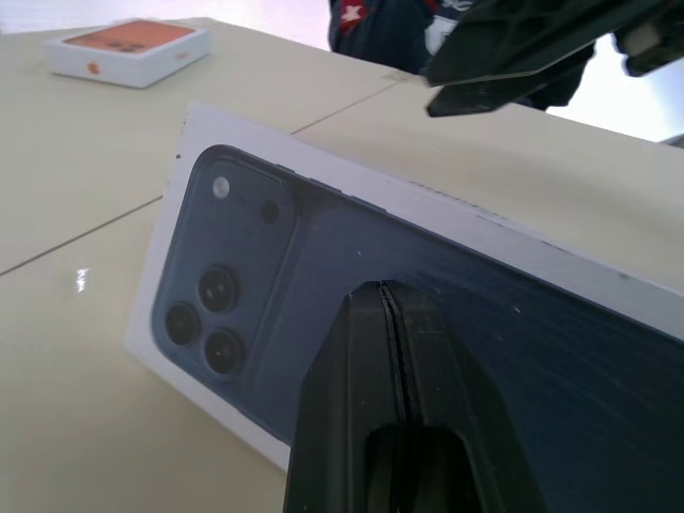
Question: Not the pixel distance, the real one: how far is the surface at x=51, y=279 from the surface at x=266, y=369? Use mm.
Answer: 147 mm

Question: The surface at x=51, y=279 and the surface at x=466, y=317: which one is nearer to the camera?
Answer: The surface at x=466, y=317

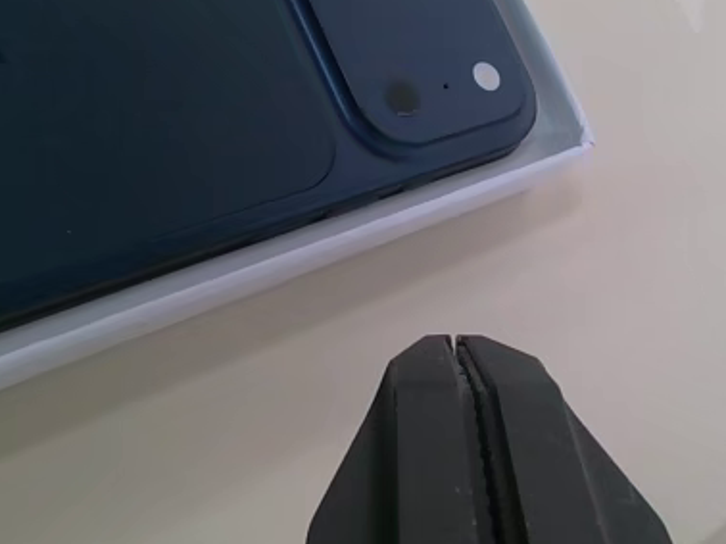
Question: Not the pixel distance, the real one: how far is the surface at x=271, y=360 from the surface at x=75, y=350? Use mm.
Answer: 37 mm

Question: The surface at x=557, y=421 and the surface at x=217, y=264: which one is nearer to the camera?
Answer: The surface at x=557, y=421

